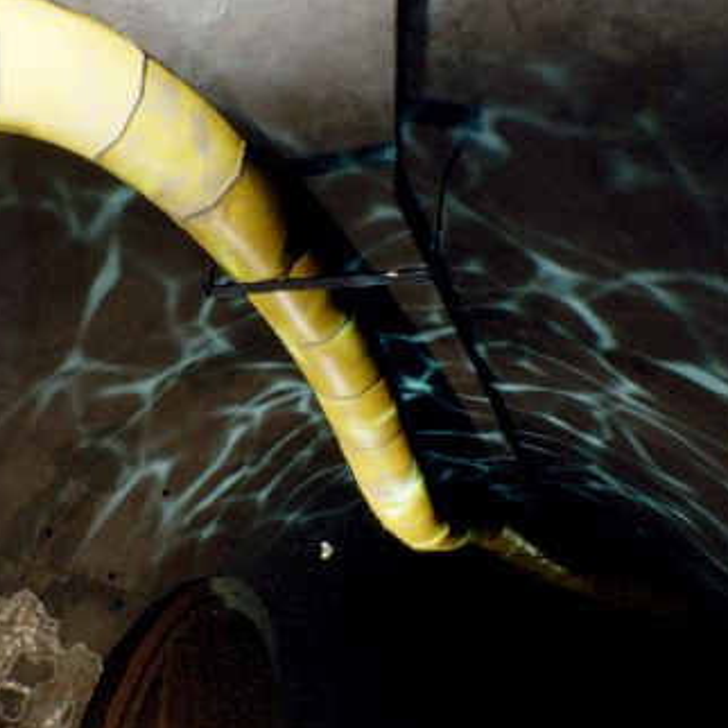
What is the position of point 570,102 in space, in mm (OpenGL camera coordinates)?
(619, 819, -2412)

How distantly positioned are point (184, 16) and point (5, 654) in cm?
390

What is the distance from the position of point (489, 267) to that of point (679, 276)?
0.95 metres

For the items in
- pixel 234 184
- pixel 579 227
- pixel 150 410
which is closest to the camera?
pixel 234 184

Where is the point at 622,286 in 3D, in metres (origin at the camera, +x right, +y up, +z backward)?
(0.99, 0.31, -3.11)

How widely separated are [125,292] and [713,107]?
272 cm

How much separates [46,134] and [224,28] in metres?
0.67

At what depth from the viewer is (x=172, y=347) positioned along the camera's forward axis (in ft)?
13.9

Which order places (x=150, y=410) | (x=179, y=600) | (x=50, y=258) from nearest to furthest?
(x=50, y=258)
(x=150, y=410)
(x=179, y=600)

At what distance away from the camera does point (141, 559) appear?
5.31 metres

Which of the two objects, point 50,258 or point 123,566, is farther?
point 123,566

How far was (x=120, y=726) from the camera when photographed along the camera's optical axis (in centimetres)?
491

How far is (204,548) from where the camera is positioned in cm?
597

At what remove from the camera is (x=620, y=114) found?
92.5 inches

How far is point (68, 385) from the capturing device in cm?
397

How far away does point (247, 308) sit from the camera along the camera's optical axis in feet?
13.6

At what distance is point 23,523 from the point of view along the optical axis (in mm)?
4192

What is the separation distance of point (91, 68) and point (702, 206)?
1912 millimetres

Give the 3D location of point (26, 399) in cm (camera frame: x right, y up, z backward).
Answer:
(-192, -20, -381)

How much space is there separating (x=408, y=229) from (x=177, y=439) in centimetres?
254

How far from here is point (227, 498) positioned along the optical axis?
5.84 meters

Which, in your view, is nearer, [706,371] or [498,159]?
[498,159]
